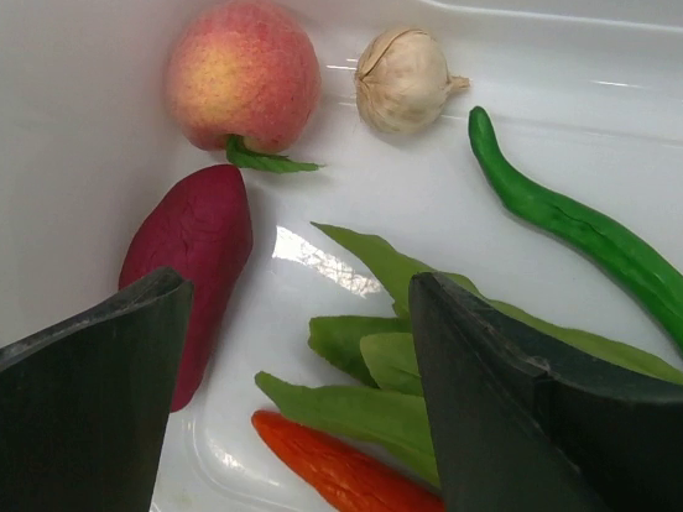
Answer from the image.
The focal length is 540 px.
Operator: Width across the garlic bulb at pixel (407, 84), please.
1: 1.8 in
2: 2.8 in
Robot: 1
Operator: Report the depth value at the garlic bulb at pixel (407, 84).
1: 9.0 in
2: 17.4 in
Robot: 1
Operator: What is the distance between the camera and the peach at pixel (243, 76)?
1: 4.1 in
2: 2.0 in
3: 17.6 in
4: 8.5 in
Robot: 4
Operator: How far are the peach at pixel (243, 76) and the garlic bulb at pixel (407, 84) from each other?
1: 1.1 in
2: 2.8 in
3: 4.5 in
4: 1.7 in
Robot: 2
